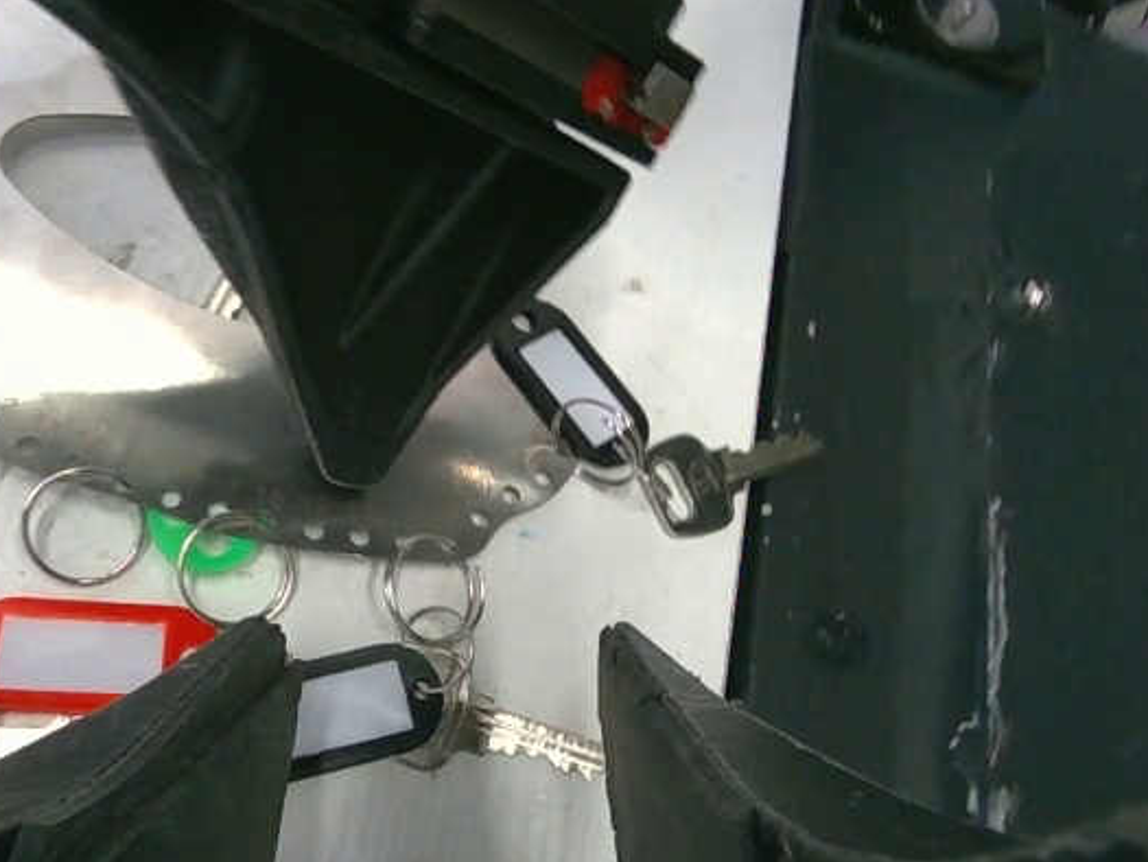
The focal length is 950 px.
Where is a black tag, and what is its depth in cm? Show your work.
Position in the image: (370, 716)
Edge pixels: (349, 653), (371, 760)
Apparent size = sqrt((371 - 349)^2 + (760 - 653)^2) = 109 px
Real size ≈ 2.1 cm
Distance from the camera = focal length * real size / apparent size = 950 * 2.1 / 109 = 18.3 cm
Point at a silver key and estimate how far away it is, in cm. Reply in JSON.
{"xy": [698, 475], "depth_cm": 22.8}
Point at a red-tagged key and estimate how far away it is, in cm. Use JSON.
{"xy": [49, 655], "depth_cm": 17.8}
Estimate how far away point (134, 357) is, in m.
0.205
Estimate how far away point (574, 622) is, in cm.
20.8
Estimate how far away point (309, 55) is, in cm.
12.1
